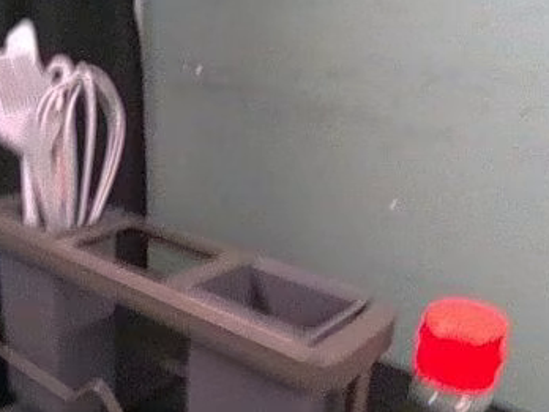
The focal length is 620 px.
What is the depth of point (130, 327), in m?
0.564
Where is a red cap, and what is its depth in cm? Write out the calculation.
Pixel: (463, 330)
Opposite edges: (419, 332), (504, 356)
Size in the image = sqrt((504 - 419)^2 + (356 - 332)^2) = 88 px
Real size ≈ 3.1 cm
Distance = focal length * real size / size in the image = 620 * 3.1 / 88 = 21.8 cm
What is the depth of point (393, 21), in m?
0.726
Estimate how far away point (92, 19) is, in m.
0.917
